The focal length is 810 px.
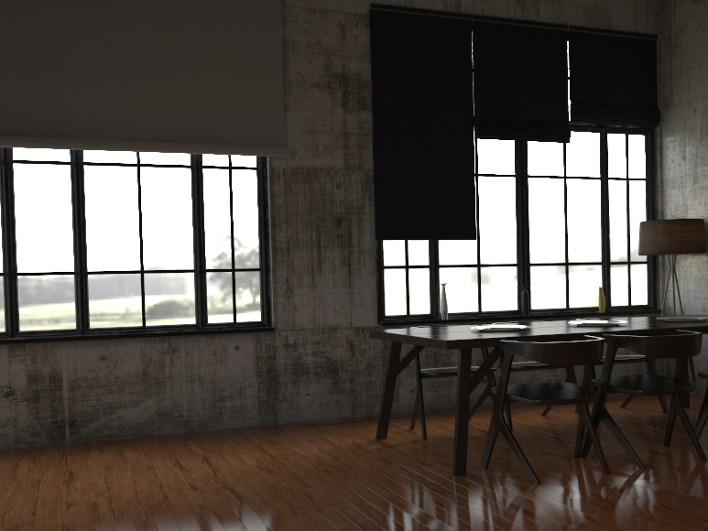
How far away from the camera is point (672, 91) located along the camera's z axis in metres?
9.85

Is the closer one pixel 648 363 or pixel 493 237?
pixel 648 363

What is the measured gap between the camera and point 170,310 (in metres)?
8.11

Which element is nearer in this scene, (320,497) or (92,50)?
(320,497)

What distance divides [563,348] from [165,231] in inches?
168

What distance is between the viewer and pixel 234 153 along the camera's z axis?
26.6ft

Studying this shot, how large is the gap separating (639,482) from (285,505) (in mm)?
2436

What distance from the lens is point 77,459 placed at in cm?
694

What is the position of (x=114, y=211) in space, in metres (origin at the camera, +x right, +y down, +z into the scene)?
(-2.30, -0.52, 7.96)

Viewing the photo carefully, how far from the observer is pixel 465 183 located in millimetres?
9134

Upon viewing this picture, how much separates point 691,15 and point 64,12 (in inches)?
272

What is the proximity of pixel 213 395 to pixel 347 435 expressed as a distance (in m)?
1.46

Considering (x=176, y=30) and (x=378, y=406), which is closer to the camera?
(x=176, y=30)

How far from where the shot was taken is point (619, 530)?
4.45 m

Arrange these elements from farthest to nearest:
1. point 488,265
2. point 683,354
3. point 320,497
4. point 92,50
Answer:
1. point 488,265
2. point 92,50
3. point 683,354
4. point 320,497

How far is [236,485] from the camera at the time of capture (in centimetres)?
581

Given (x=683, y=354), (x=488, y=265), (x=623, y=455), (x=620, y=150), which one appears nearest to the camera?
(x=683, y=354)

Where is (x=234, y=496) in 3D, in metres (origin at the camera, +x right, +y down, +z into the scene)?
(-0.82, 1.58, 5.51)

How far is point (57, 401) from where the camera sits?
7.64 metres

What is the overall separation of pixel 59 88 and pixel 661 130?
694 cm

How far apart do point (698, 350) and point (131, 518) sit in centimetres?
420

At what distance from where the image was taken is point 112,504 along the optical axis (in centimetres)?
541

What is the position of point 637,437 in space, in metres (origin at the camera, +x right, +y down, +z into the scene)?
(2.52, 1.52, 7.04)
